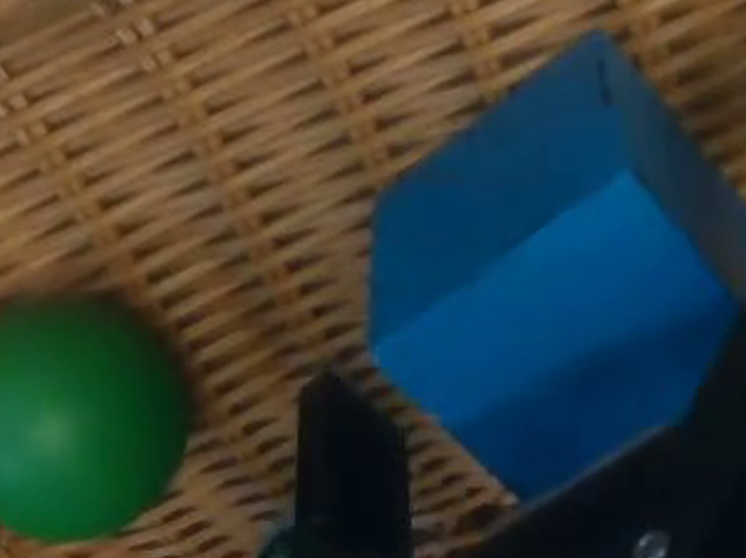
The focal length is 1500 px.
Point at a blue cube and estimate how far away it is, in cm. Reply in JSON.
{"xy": [566, 264], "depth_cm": 21.1}
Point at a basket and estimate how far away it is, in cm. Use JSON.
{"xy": [147, 80], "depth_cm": 25.7}
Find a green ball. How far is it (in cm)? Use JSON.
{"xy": [65, 403], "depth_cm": 25.3}
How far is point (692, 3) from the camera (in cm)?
24.8
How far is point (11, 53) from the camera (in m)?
0.254
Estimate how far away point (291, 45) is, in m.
0.253
